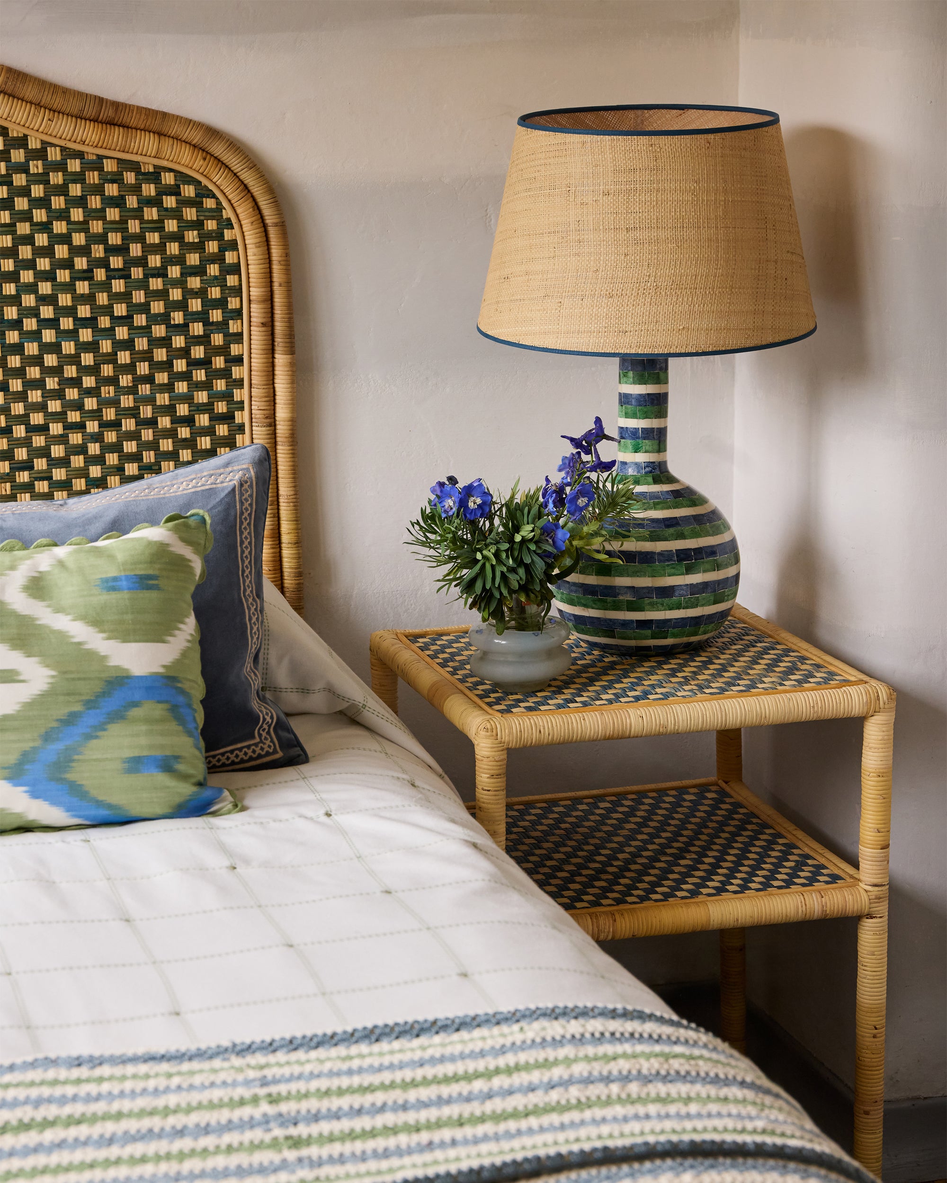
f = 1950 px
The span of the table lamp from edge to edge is 0.4 meters.
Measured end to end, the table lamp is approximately 0.6 meters.
